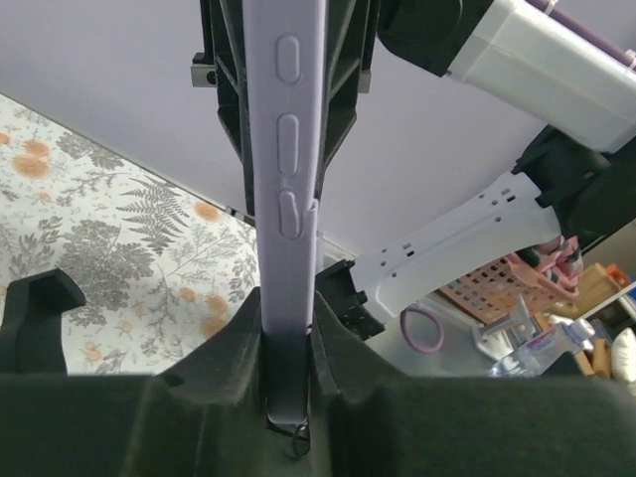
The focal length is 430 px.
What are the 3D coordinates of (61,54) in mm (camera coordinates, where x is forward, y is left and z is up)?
(606, 378, 271)

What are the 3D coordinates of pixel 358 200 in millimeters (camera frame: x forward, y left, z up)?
(772, -71, 68)

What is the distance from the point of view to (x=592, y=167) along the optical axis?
36.4 cm

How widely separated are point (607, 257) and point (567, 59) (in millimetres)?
4865

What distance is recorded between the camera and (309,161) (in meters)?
0.079

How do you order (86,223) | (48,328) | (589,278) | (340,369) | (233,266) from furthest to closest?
1. (589,278)
2. (233,266)
3. (86,223)
4. (48,328)
5. (340,369)

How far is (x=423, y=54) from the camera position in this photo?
262mm

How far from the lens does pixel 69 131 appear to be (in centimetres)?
59.2

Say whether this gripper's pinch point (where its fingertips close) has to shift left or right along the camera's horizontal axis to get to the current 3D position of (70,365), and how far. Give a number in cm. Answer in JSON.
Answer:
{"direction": "left", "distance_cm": 21.6}

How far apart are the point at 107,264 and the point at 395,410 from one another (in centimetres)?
50.1

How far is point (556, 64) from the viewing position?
29.4 centimetres

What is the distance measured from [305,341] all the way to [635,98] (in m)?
0.342

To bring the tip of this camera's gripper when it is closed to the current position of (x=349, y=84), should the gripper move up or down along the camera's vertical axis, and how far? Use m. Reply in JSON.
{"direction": "up", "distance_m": 0.085}

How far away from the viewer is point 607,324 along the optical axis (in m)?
3.851

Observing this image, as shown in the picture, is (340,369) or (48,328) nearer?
(340,369)

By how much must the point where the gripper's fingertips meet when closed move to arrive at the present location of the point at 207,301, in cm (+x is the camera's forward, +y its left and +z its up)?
(37.8, 12.9, -5.9)

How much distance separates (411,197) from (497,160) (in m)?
0.150

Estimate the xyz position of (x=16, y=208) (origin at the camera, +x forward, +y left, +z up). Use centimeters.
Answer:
(45.3, 33.5, 3.4)

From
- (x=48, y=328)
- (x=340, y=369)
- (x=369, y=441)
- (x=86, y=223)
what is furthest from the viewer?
(x=86, y=223)

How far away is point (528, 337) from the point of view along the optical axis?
81.1 cm

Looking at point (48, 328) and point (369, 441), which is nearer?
point (369, 441)

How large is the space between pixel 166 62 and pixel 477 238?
0.502 m

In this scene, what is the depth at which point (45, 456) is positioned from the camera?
1.15 inches

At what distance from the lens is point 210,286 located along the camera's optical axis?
548 mm

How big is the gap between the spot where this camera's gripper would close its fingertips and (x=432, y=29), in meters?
0.185

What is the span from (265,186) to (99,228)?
49.4cm

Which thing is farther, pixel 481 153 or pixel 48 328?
pixel 481 153
